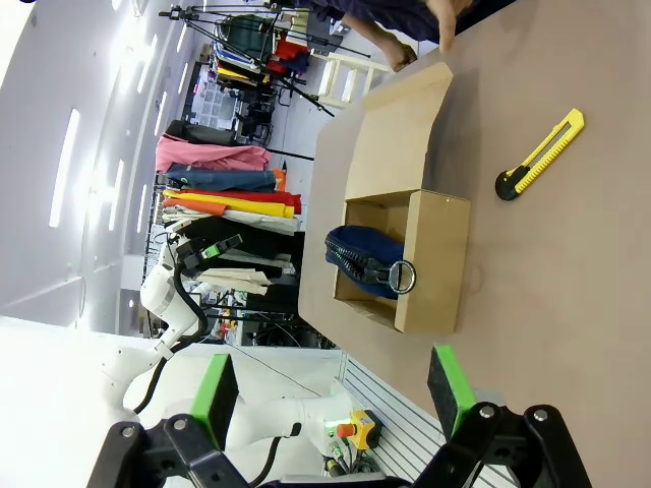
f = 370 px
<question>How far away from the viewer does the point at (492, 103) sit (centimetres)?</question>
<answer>43.3</answer>
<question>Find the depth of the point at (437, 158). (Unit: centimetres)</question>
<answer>54.7</answer>
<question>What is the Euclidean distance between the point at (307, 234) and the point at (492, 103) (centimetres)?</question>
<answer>76.5</answer>
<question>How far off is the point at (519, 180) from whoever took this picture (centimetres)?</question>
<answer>37.5</answer>
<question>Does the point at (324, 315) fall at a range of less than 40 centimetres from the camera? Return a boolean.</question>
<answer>false</answer>
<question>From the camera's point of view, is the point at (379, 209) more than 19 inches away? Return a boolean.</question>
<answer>true</answer>
